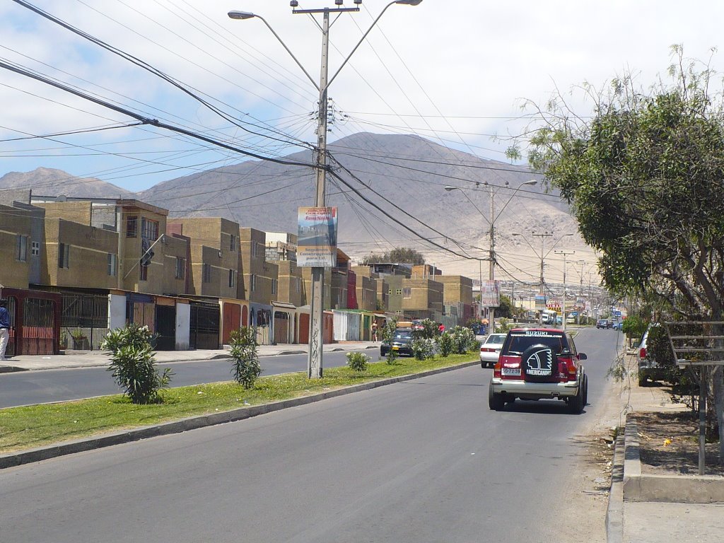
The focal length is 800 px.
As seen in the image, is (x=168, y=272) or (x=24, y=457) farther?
(x=168, y=272)

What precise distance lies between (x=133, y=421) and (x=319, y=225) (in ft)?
37.7

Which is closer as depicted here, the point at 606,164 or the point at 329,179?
the point at 606,164

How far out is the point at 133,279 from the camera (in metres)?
54.8

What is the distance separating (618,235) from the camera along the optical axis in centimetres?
943

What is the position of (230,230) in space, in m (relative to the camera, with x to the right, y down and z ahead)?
(-11.29, -3.56, 68.88)

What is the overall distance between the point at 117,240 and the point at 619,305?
44193 millimetres

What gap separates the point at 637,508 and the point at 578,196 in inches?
141

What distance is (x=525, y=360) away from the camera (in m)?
17.0

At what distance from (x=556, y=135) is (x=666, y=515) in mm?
5029

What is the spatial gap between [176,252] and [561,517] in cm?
5465

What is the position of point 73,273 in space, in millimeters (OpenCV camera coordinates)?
(-17684, 152, 49125)

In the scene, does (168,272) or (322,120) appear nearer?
(322,120)

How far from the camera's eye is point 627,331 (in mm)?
29531

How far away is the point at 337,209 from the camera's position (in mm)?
23766

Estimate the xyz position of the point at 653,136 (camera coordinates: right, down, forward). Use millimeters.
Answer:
(3214, -1492, 8820)

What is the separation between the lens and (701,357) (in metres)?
10.8

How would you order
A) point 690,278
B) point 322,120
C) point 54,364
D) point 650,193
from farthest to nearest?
point 54,364 > point 322,120 > point 690,278 > point 650,193

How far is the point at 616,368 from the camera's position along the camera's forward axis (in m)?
14.2

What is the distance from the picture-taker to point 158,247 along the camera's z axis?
5703 cm

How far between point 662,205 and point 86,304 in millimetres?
36270

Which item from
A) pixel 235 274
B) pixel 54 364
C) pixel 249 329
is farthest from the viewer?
pixel 235 274

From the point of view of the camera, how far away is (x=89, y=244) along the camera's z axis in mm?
50625
